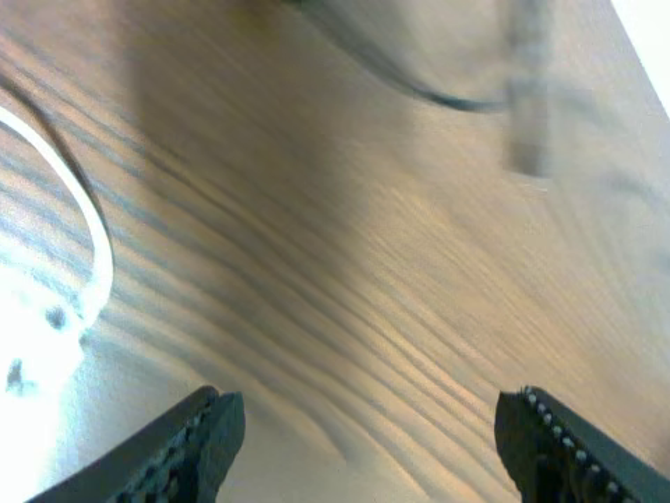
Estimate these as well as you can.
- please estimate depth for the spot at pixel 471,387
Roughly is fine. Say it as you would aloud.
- eleven inches
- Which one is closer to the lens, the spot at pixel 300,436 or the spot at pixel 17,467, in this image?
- the spot at pixel 17,467
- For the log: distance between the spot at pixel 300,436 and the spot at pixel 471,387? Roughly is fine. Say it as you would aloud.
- five inches
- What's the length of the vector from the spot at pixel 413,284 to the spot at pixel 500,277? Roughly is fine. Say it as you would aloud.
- three inches
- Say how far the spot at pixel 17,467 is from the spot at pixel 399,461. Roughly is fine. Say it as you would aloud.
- seven inches
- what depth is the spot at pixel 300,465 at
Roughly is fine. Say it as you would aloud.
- ten inches
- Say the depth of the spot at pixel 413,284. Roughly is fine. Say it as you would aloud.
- ten inches
